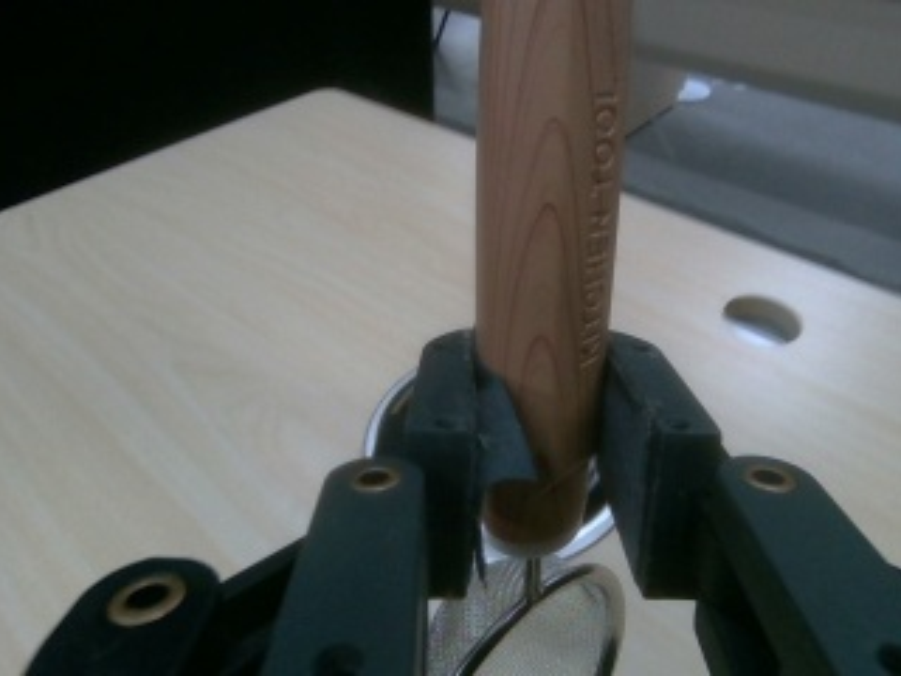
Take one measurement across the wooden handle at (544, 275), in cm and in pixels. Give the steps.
Real size: about 1.9 cm
Edges: (481, 274), (610, 278)
Size in pixels = sqrt((610 - 481)^2 + (278 - 274)^2) = 129 px
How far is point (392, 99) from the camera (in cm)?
141.0
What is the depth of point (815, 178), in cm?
181.3
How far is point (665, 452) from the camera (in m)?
0.07
